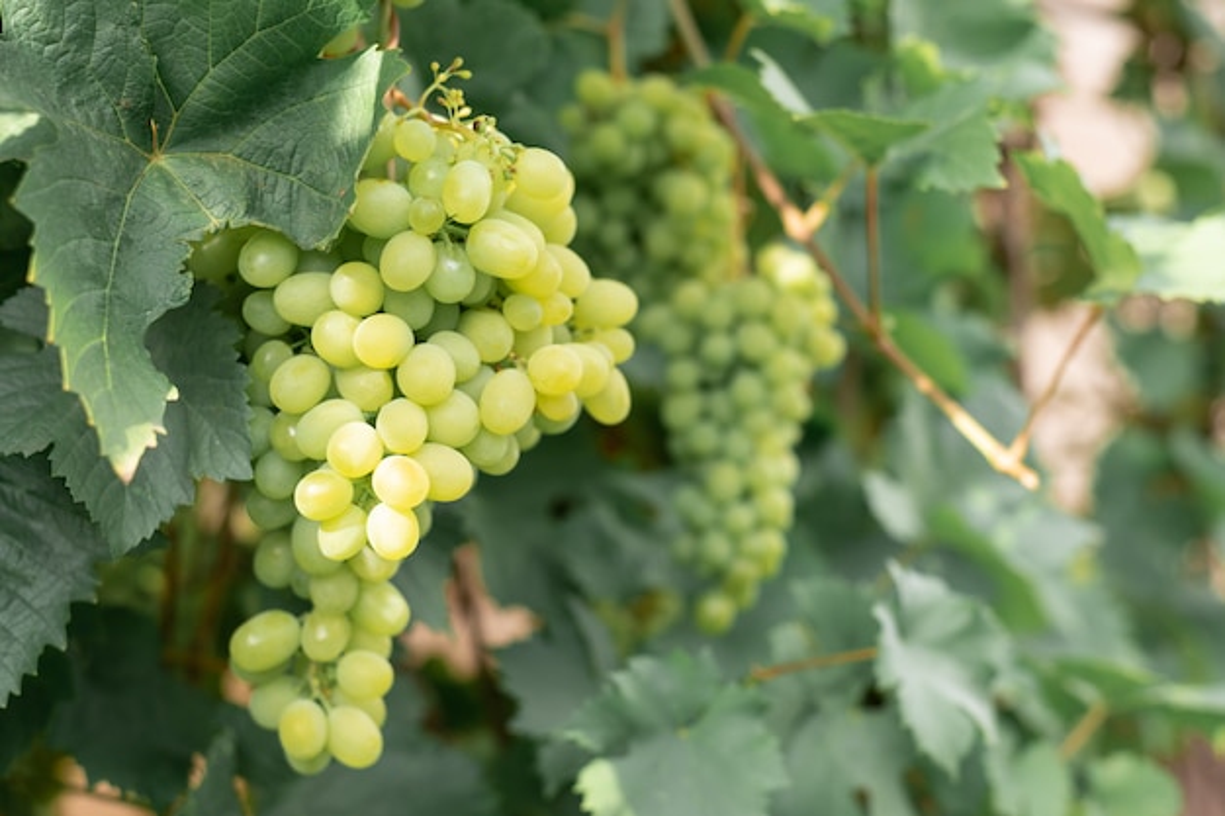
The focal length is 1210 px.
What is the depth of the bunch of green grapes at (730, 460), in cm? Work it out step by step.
Edge pixels: (688, 280), (747, 607)
Actual size ~ 24.0 cm
Size in pixels = sqrt((747 - 688)**2 + (607 - 280)**2) = 332 px
Depth = focal length * actual size / size in pixels = 1210 * 24.0 / 332 = 87.5 cm
